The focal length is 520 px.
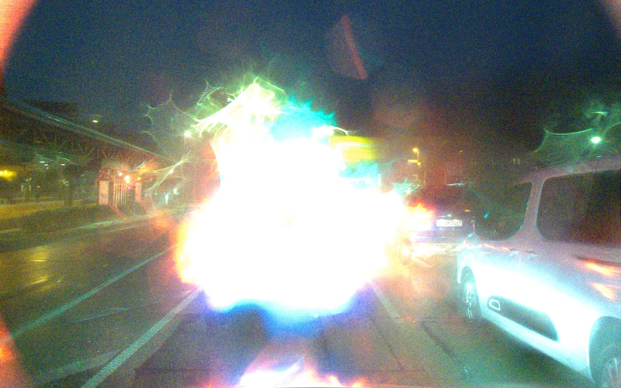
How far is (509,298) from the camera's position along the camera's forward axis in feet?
15.7

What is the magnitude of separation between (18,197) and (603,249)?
61.5 metres

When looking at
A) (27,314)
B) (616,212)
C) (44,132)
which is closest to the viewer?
(616,212)

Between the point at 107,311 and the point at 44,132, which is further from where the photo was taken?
the point at 44,132

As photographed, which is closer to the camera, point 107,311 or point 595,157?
point 595,157

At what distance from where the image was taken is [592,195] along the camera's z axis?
3.88m

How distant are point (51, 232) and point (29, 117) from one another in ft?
15.5

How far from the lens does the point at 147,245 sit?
1512 cm

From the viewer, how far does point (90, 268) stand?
10578 millimetres

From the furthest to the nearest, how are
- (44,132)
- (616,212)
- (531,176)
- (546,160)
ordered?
(44,132) > (531,176) > (546,160) > (616,212)

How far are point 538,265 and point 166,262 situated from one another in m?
8.49

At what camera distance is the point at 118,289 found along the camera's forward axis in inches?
321

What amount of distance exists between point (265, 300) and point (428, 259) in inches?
236

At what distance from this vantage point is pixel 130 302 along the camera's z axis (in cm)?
716

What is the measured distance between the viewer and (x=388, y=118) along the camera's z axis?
49226 millimetres

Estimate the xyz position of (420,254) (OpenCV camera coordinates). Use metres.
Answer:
(2.13, 1.25, 10.65)

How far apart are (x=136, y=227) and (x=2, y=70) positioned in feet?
27.8

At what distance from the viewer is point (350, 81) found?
1932 inches

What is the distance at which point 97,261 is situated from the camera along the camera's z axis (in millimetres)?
11350

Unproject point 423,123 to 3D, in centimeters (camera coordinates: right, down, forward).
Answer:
(994, -593, 4797)

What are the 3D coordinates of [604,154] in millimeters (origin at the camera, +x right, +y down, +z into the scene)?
(2088, -251, 3782)

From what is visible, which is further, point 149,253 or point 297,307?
point 149,253

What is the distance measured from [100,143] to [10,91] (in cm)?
930
